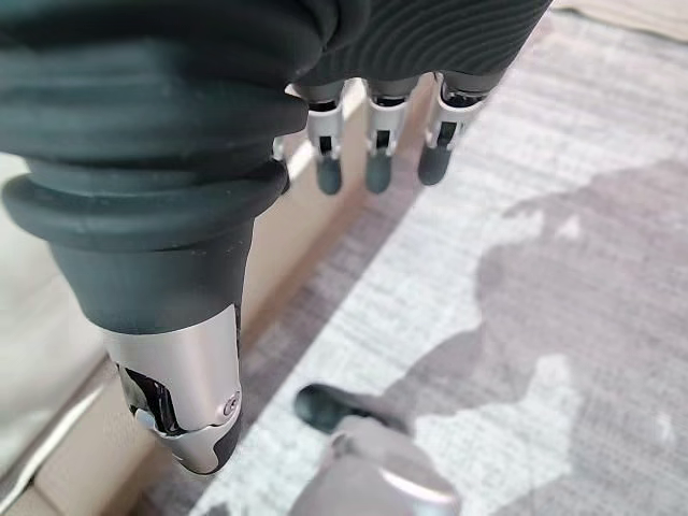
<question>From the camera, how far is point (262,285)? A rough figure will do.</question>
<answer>16 inches</answer>
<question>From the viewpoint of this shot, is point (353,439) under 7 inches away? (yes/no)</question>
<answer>no</answer>
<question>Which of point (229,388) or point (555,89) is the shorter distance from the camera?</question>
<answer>point (229,388)</answer>
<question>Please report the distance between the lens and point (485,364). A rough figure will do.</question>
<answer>21 inches</answer>
